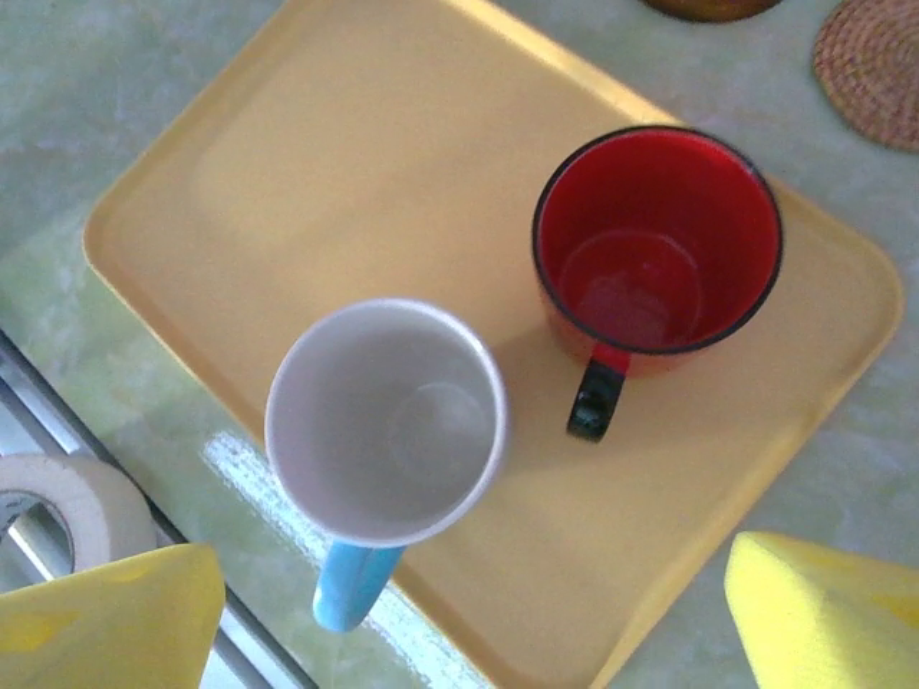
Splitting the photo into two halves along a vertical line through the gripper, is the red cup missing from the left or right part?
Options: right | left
left
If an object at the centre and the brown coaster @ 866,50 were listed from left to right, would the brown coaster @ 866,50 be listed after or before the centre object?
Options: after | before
after
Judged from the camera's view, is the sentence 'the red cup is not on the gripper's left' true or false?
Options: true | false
true
